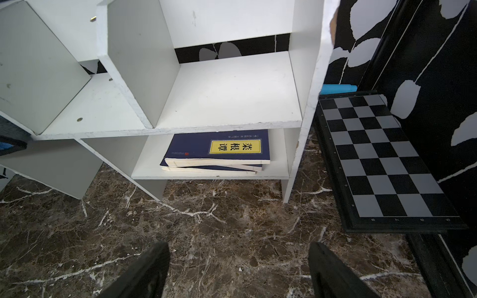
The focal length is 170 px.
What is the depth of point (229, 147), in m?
0.300
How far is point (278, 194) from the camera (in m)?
0.399
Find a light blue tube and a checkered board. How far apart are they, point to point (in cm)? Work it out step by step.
Light blue tube: pixel (330, 88), depth ≈ 55.6 cm
Checkered board: pixel (390, 196), depth ≈ 32.6 cm
Offset in the image plane ≈ 27.9 cm
Depth offset = 55.6 - 32.6 = 23.0 cm
Distance = √(offset in the image plane² + depth offset²) = √(27.9² + 23.0²) = 36.2 cm
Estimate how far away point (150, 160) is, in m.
0.351
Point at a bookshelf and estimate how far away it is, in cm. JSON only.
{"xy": [154, 97], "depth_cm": 21.8}
